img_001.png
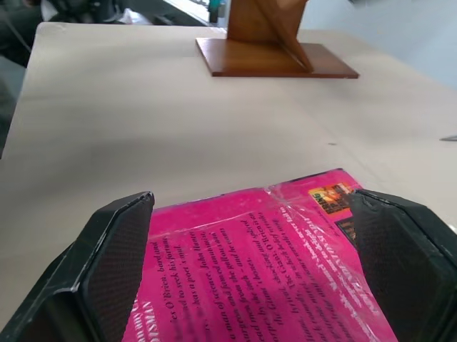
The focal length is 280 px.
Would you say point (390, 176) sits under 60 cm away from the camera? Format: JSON {"result": true}
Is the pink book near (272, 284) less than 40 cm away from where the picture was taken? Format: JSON {"result": true}
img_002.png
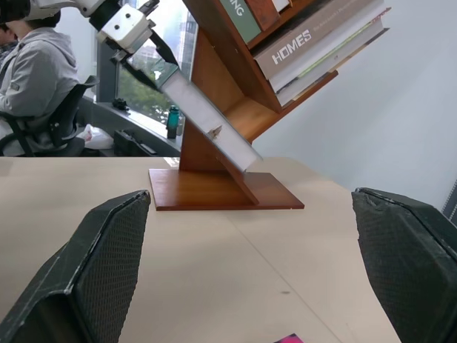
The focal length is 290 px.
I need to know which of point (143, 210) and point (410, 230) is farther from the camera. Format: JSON {"result": "point (143, 210)"}
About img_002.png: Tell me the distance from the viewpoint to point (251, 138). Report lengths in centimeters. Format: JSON {"result_cm": 47.7}
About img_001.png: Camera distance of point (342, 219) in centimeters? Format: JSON {"result_cm": 22.1}
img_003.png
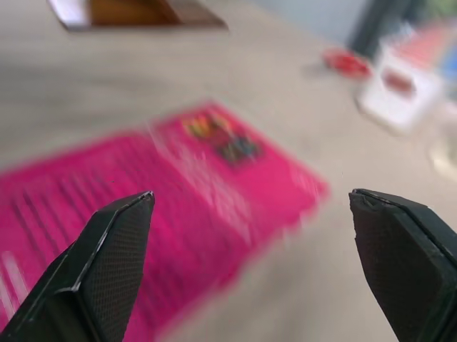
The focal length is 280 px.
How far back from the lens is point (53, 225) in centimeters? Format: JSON {"result_cm": 16.2}
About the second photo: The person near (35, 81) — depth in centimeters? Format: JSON {"result_cm": 103.9}
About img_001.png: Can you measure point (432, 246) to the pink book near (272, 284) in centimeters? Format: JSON {"result_cm": 12.7}
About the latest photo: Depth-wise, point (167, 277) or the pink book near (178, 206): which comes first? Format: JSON {"result": "point (167, 277)"}
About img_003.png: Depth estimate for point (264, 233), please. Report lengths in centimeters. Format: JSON {"result_cm": 19.0}
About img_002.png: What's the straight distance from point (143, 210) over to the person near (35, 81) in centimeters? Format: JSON {"result_cm": 121.4}
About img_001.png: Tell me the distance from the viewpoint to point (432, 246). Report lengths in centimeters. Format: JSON {"result_cm": 6.2}
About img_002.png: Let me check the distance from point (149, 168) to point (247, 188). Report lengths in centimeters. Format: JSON {"result_cm": 23.4}
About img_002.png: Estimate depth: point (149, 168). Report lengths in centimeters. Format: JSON {"result_cm": 61.6}
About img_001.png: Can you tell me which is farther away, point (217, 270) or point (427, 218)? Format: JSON {"result": "point (217, 270)"}
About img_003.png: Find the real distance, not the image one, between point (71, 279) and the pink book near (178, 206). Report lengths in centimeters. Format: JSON {"result_cm": 13.3}
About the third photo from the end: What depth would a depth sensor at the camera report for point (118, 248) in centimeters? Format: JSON {"result_cm": 7.0}
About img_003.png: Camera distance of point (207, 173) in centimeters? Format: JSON {"result_cm": 21.9}
